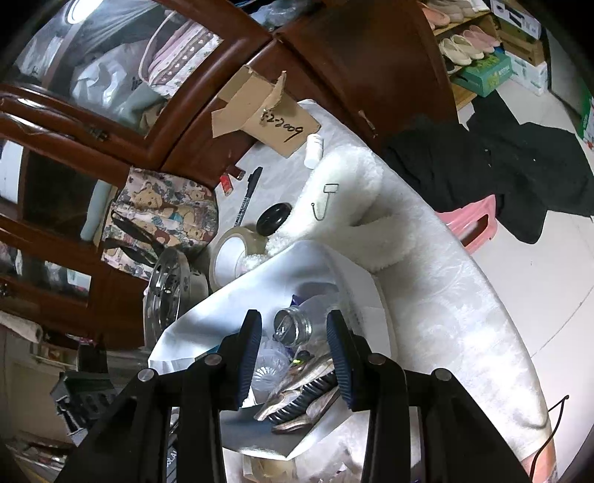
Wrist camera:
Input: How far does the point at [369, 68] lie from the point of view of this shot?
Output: The range from the camera to the point at [369, 68] is 14.2 in.
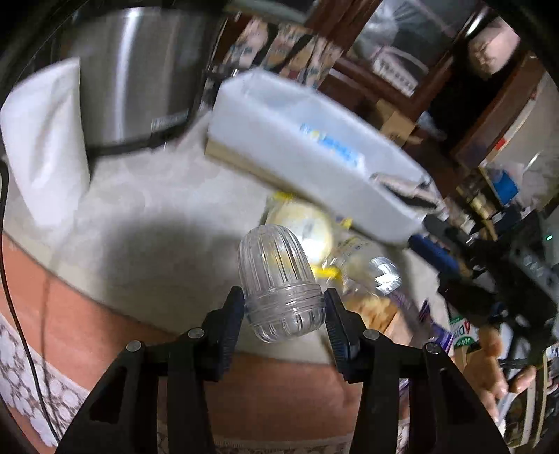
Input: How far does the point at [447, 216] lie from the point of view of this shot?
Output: The range from the camera to the point at [447, 216] is 9.6 in.
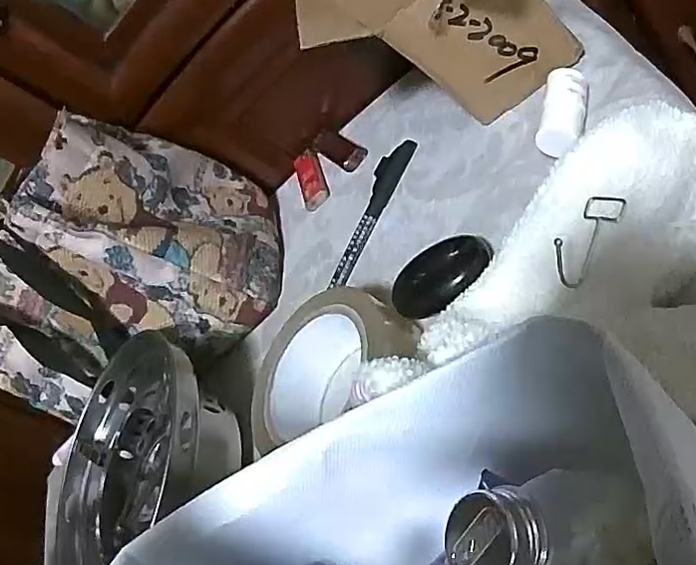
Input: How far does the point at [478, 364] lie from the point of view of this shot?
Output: The range from the camera to the point at [478, 364] is 7.0 in.
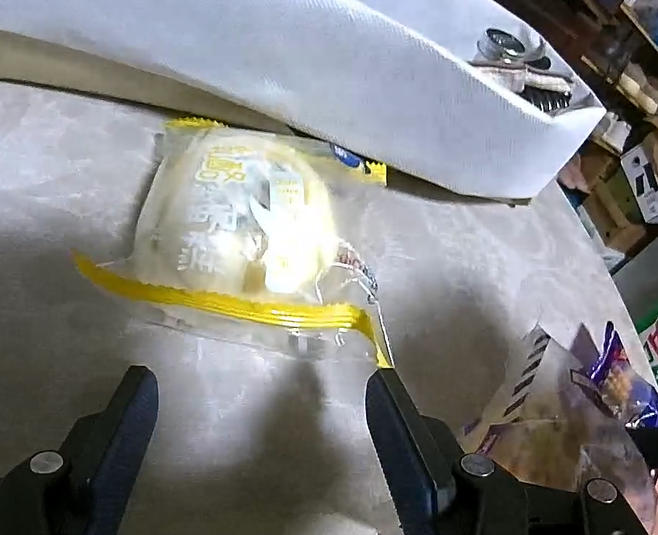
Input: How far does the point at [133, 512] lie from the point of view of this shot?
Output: The range from the camera to the point at [133, 512] is 3.9 in.
